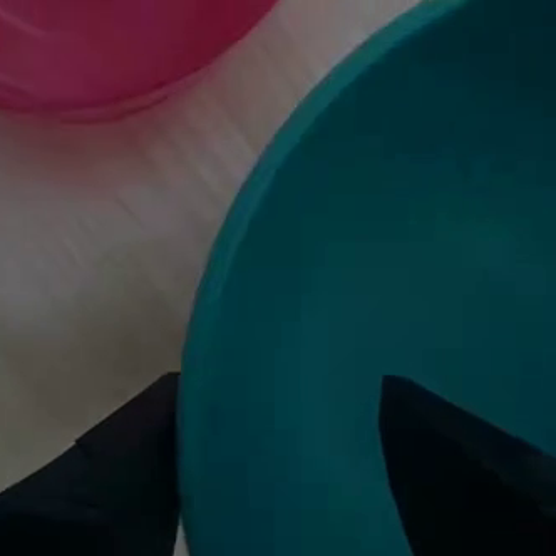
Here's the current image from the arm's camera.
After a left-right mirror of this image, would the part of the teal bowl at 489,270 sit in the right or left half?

left

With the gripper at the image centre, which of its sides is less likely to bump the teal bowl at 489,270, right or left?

left

